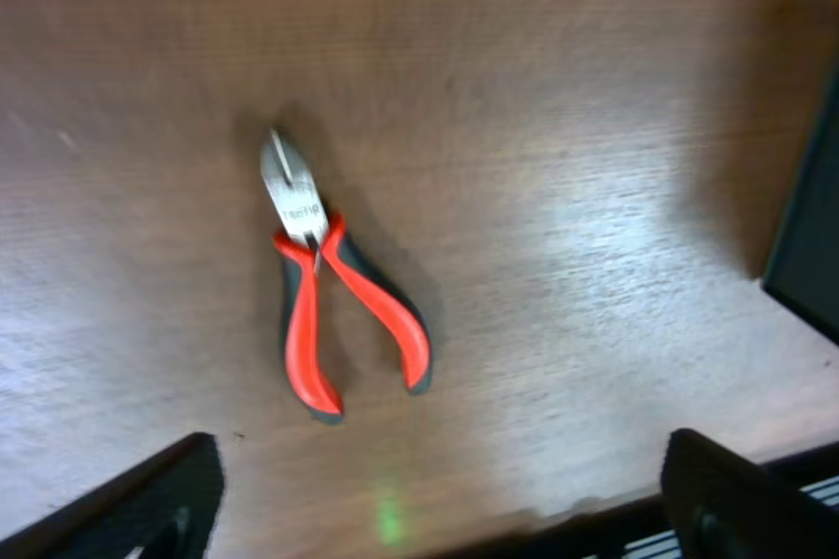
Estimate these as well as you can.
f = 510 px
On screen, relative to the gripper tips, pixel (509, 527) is lower.
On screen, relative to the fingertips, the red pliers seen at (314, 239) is higher.
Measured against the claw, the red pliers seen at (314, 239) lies left.
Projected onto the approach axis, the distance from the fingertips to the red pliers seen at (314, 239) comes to 6.8 centimeters.
